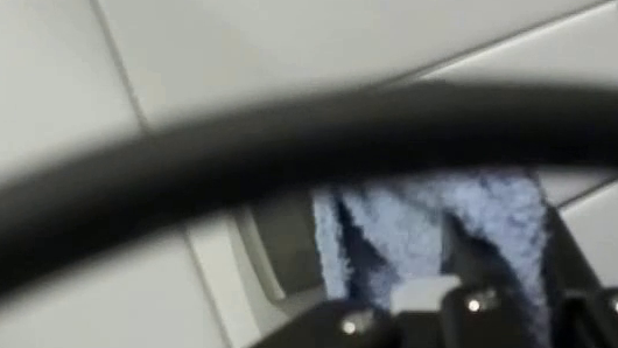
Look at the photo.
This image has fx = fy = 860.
I'd like the distance from the camera to the spot at (130, 110).
1) 212mm 2) 305mm
2
Tell me how far into the scene the spot at (557, 188) sits, measured from the camera.
1) 1608mm 2) 370mm 3) 177mm 4) 771mm
2
What distance is the spot at (479, 58) from the camera at?
1) 100mm 2) 366mm 3) 191mm
2
Determine whether the spot at (602, 300) or the spot at (267, 266) is closer to the camera.
1) the spot at (267, 266) 2) the spot at (602, 300)
2
Estimate the distance that separates the spot at (557, 188) and the spot at (479, 58).
1) 66mm 2) 118mm
1
The spot at (268, 65): less than 100mm from camera?
1) Yes 2) No
2
What's the as-the-crow-flies distance from the spot at (602, 300) to the spot at (268, 65)?
1) 458mm 2) 220mm
2
Judge whether the spot at (137, 112) lies more than 800mm away from the camera.
1) Yes 2) No
2
